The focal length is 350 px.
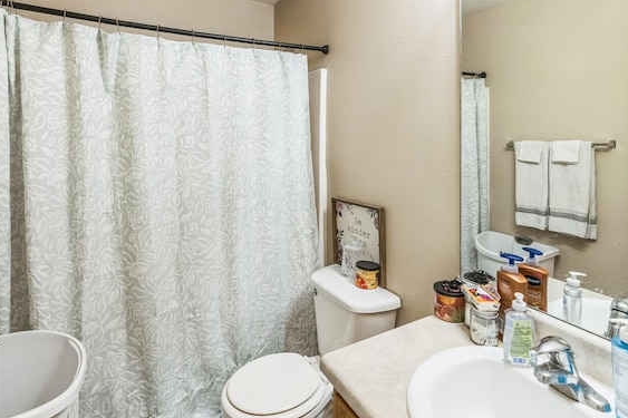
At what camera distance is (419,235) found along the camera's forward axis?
1.33 meters

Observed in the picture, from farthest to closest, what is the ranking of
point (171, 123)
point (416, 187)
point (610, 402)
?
point (171, 123), point (416, 187), point (610, 402)

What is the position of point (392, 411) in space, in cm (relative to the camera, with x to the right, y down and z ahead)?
(17, 43, 75)

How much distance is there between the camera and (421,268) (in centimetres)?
133

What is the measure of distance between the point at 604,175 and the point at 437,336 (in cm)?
60

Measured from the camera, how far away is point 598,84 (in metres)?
0.81

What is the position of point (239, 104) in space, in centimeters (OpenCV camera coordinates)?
(-37, -52, 171)

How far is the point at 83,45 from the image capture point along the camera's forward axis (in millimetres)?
1411

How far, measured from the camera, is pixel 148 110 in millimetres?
1540

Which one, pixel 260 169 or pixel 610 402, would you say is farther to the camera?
pixel 260 169

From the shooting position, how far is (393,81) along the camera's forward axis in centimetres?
138

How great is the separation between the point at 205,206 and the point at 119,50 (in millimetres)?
768

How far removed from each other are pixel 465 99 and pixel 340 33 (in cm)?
84

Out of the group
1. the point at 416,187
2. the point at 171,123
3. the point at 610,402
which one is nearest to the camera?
the point at 610,402

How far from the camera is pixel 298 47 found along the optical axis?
1.79m

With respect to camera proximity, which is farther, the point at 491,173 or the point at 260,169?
the point at 260,169

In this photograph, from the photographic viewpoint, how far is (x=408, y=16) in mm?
1283

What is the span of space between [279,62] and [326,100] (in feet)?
1.01

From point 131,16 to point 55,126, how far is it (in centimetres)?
92

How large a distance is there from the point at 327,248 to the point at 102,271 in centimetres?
109

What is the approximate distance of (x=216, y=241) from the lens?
1718 millimetres

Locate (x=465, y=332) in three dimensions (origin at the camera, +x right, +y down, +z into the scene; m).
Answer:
(0.46, 0.38, 1.06)

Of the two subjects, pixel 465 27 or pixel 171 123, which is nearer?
pixel 465 27
